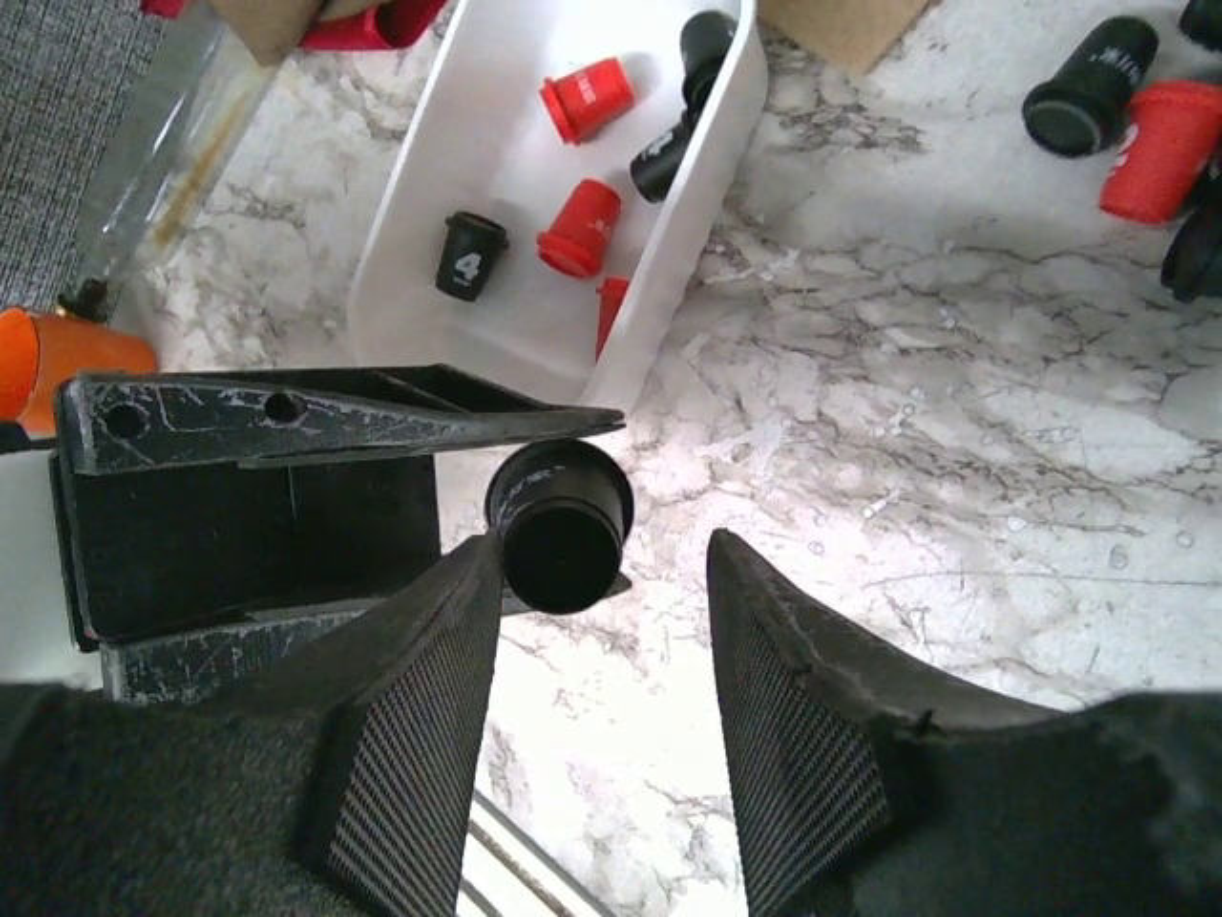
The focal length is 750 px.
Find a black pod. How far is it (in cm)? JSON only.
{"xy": [1075, 109], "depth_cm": 27.2}
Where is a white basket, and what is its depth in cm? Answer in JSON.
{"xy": [482, 151], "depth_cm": 41.2}
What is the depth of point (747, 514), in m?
0.349
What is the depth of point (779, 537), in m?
0.341
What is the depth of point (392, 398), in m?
0.209
